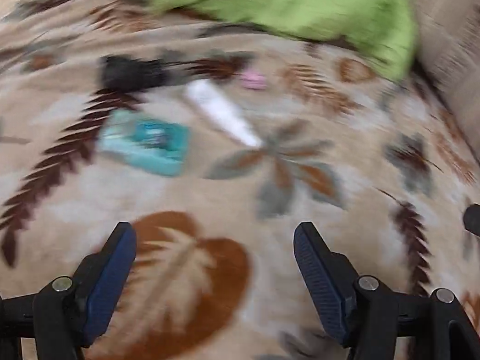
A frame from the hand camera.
Operator: After a horizontal flip of the picture, which one should I tell a viewer is the rightmost, the teal packet at (146,144) or the white bottle at (222,113)?
Robot: The teal packet.
Operator: Dragging the mouse pointer from the teal packet at (146,144) to the white bottle at (222,113) in this image, which way would it move, right or left?
Robot: Right.
